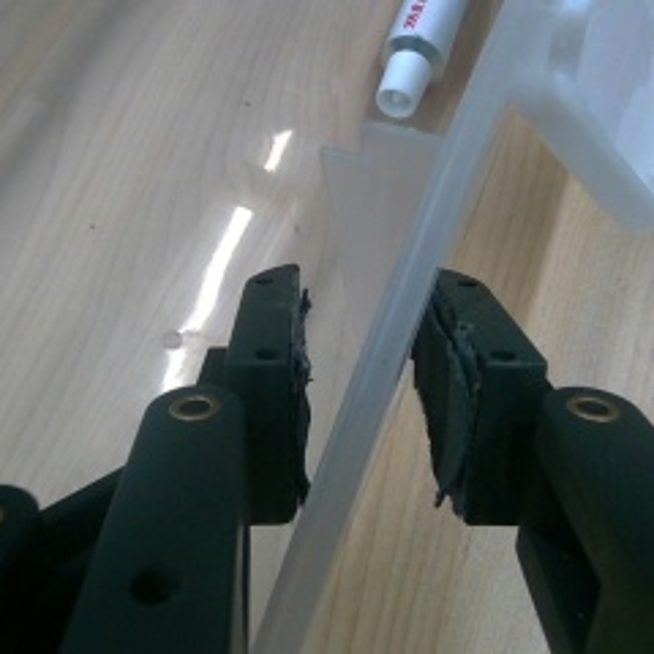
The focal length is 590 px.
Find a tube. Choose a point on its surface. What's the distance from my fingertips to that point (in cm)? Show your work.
Where the fingertips would meet: pixel (371, 337), depth ≈ 11.2 cm
Tube: pixel (418, 47), depth ≈ 18.9 cm
Ahead = object depth − fingertip depth = 18.9 − 11.2 = 7.7 cm
Right of the fingertips ≈ 2.2 cm
Down from the fingertips ≈ -9.2 cm
Distance = √(ahead² + right² + down²) = √(7.7² + 2.2² + (-9.2)²) = 12.2 cm
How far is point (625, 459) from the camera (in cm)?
6.6
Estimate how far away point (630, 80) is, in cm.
10.2
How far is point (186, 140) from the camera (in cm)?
20.8
